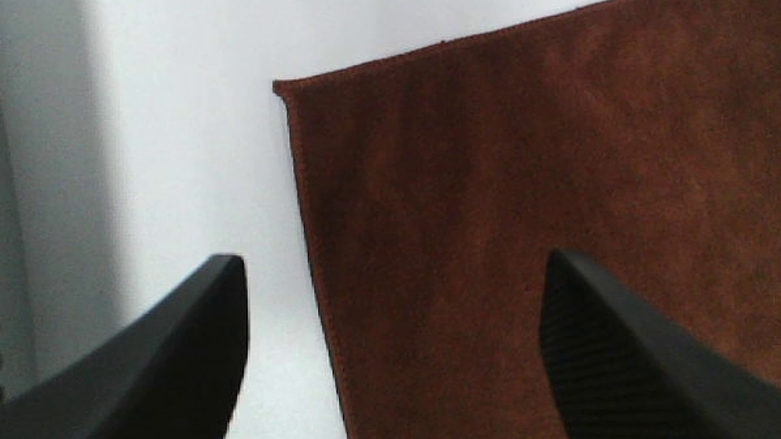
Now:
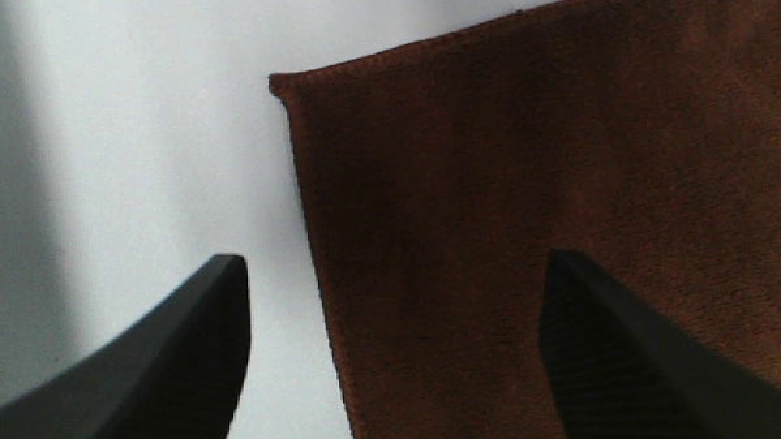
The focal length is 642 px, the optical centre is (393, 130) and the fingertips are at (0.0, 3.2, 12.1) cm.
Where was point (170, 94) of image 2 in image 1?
[198, 97]
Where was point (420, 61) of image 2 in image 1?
[378, 73]
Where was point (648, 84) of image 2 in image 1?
[525, 89]
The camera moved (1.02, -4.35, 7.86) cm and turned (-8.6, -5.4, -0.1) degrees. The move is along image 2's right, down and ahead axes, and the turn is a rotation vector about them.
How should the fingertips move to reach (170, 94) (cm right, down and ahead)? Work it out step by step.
In image 1: (198, 97)
Lens distortion: small
Without the rotation = (198, 97) rotated by (8.6, 5.4, 0.1) degrees = (260, 1)
Disparity in y = 1 - 94 = -93 px
Pixels from centre = 1 - 130 = -129 px
Depth = (focal length * move down - pixels from centre * move ahead) / disparity = (642 * (-4.35) - (-129) * 7.86) / (-93) = (-2792.7 - (-1013.94)) / (-93) = -1778.76 / (-93) = 19.1 cm
Right of the camera = (x - centre x) * depth / focal length = (170 - 393) * 19.1 / 642 = -6.6 cm
Down from the camera = (y - centre y) * depth / focal length = (94 - 130) * 19.1 / 642 = -1.1 cm
Offset = (right, down, depth) - fingertips = (-6.6, -1.1, 19.1) - (0.0, 3.2, 12.1) = (-6.6, -4.3, 7.0) cm
Would closing now pinch that exact spot? no
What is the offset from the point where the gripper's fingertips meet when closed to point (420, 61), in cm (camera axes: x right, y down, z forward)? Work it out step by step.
In image 1: (378, 73)
Lens distortion: small
Without the rotation = (378, 73) rotated by (8.6, 5.4, 0.1) degrees = (439, -26)
Disparity in y = -26 - 61 = -87 px
Pixels from centre = -26 - 130 = -156 px
Depth = (focal length * move down - pixels from centre * move ahead) / disparity = (642 * (-4.35) - (-156) * 7.86) / (-87) = (-2792.7 - (-1226.16)) / (-87) = -1566.54 / (-87) = 18.0 cm
Right of the camera = (x - centre x) * depth / focal length = (420 - 393) * 18.0 / 642 = 0.8 cm
Down from the camera = (y - centre y) * depth / focal length = (61 - 130) * 18.0 / 642 = -1.9 cm
Offset = (right, down, depth) - fingertips = (0.8, -1.9, 18.0) - (0.0, 3.2, 12.1) = (0.8, -5.1, 5.9) cm
Would closing now pinch that exact spot? no
